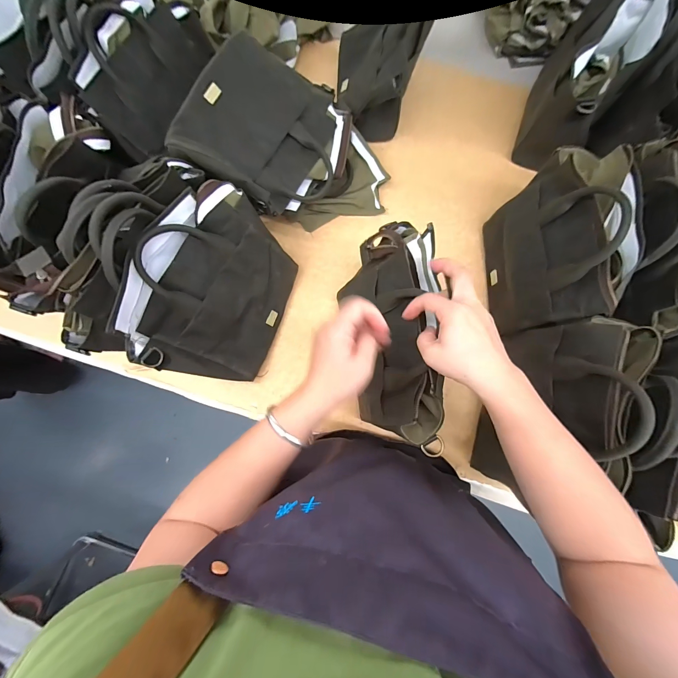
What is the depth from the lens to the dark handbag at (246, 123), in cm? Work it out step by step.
Opposite edges: (191, 88), (342, 181)
Real size parallel to the image plane ≈ 31.3 cm
Size in pixels = √((342 − 191)² + (181 − 88)²) = 177 px
Focal length ≈ 310 px
Distance from the camera = focal length × real size ÷ size in pixels = 310 × 31.3 ÷ 177 = 54.8 cm
